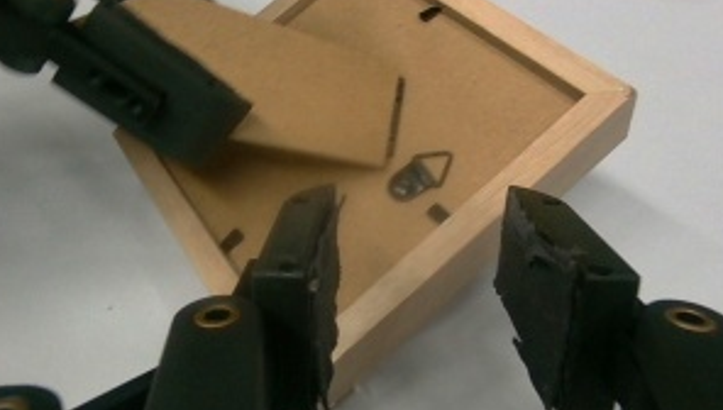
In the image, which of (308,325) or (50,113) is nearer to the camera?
(308,325)

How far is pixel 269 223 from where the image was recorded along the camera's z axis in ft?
0.49

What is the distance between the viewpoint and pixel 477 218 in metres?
0.13

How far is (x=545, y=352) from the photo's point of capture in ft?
0.26

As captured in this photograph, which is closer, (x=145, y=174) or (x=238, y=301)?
(x=238, y=301)

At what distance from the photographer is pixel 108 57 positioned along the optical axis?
0.12 m

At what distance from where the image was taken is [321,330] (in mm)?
75

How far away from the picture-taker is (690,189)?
0.19 meters

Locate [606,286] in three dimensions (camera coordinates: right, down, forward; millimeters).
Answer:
(32, 11, 69)

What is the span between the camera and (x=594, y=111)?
129 mm

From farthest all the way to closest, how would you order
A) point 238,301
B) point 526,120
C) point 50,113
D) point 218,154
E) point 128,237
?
point 50,113 > point 128,237 > point 218,154 > point 526,120 > point 238,301

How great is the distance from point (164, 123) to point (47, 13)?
3.2cm

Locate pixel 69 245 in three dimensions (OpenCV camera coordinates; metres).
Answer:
(-0.106, 0.015, 0.194)

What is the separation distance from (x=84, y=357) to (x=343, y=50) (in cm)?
12.5

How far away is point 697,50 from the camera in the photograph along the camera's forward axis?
0.787 ft

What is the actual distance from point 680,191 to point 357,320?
0.14 meters

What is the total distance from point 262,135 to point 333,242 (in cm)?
6.0

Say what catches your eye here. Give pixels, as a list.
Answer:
- metal hanger [421,174]
